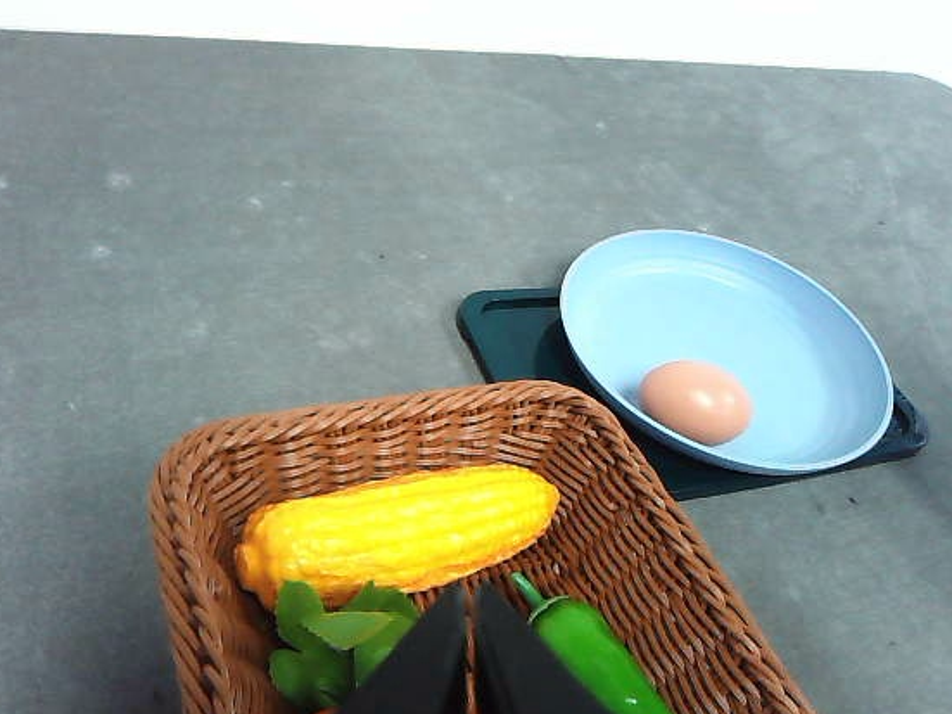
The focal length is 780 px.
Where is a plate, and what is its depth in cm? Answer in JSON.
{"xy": [652, 298], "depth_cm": 53.0}
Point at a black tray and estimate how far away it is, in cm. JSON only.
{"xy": [514, 332], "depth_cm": 47.7}
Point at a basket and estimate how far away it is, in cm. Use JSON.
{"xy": [621, 548], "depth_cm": 33.7}
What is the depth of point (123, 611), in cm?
31.1
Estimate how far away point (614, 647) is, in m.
0.296
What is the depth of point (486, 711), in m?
0.101
